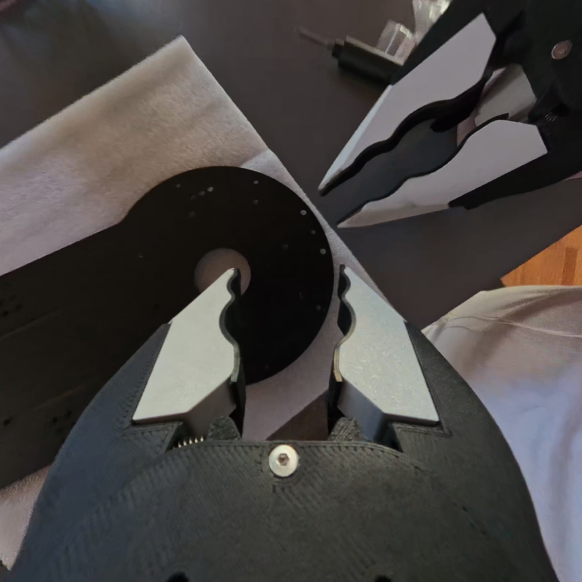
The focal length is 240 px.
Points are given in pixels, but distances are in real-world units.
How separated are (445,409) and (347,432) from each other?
2.7 cm

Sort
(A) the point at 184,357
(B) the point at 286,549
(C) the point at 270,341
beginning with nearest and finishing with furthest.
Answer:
(B) the point at 286,549
(A) the point at 184,357
(C) the point at 270,341

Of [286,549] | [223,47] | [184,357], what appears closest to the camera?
[286,549]

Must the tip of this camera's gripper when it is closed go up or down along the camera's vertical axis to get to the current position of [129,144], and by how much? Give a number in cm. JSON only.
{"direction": "up", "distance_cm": 9.5}

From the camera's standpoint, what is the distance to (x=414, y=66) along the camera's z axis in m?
0.12

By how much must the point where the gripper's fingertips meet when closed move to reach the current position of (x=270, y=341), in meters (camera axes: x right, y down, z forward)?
(-0.014, 0.051, 0.021)

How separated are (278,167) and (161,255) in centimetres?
11.0

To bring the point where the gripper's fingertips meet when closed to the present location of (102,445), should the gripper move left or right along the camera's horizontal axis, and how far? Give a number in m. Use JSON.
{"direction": "left", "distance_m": 0.043}

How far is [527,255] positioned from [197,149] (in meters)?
0.28

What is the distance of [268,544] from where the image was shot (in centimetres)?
4.0

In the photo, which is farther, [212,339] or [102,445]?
[212,339]

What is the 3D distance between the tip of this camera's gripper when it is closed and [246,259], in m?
0.04

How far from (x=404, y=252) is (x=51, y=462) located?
0.29m

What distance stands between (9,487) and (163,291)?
0.16 meters

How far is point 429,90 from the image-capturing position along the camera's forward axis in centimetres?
12.1

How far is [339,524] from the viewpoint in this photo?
0.04m

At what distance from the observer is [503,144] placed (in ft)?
0.37

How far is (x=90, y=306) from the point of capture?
0.17m

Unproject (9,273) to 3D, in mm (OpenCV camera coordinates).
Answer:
(-194, -12, 169)

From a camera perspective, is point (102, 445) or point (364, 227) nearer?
point (102, 445)

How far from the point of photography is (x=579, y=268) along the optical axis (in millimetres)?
1330

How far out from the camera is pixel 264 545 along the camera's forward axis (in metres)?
0.04

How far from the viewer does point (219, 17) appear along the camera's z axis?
196mm

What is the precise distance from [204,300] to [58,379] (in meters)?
0.15

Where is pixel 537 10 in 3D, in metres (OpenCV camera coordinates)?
(0.098, -0.112, 0.097)

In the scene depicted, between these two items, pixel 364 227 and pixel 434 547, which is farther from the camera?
pixel 364 227

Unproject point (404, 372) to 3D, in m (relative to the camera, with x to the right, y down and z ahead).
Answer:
(0.034, 0.024, 0.073)
